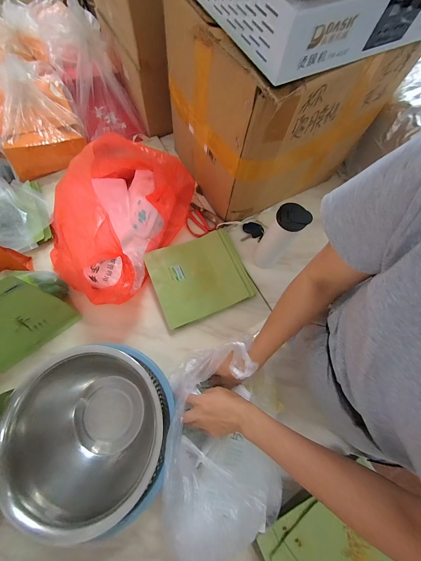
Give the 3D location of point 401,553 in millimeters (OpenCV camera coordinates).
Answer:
(194, 279, 245)

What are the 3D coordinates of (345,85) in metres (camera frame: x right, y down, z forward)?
(0.244, -0.355, 0.414)

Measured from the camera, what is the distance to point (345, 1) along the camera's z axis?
28.4 centimetres

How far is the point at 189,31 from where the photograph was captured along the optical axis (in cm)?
40.1

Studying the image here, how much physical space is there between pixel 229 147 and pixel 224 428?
1.774 feet

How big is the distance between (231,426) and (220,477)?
7.1 cm

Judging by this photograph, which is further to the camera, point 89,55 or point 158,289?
point 89,55

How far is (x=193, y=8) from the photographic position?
39.7 centimetres

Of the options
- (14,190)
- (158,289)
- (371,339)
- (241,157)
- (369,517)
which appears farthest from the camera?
(14,190)

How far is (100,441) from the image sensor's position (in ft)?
1.67

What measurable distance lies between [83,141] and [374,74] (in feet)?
2.52

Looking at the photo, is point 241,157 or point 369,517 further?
point 241,157

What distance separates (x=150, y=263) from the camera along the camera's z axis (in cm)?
60.9

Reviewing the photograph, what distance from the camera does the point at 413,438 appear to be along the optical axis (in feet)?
0.76

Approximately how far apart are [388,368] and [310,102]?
0.43 metres

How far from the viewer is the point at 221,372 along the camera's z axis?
0.48 m

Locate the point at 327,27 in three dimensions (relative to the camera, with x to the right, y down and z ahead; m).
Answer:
(0.156, -0.340, 0.303)

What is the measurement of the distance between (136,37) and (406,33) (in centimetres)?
56.5

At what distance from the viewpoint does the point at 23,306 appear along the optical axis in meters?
0.48

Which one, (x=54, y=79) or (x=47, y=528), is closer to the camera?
(x=47, y=528)

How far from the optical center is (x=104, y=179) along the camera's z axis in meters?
0.67

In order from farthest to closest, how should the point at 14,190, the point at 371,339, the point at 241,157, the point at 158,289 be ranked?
the point at 14,190 > the point at 158,289 > the point at 241,157 > the point at 371,339

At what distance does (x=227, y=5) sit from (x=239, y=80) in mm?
110
